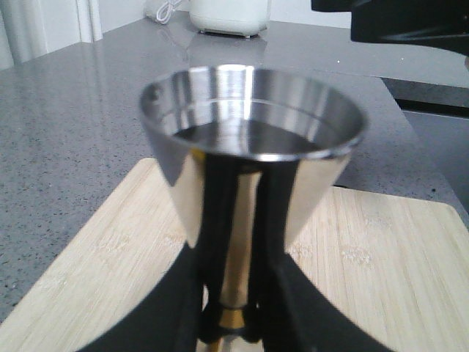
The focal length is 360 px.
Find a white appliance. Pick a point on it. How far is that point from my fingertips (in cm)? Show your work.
Where the fingertips would meet: at (233, 264), depth ≈ 11.6 cm
White appliance: at (238, 17), depth ≈ 89.8 cm
Ahead = object depth - fingertip depth = 89.8 - 11.6 = 78.2 cm
Right of the fingertips ≈ 0.9 cm
Down from the fingertips ≈ -38.7 cm
Total distance = √(ahead² + right² + down²) = √(78.2² + 0.9² + (-38.7)²) = 87.3 cm
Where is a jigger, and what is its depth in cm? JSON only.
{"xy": [251, 142], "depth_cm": 9.2}
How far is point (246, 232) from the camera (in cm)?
7.2
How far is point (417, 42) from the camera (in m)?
0.203
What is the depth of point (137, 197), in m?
0.284
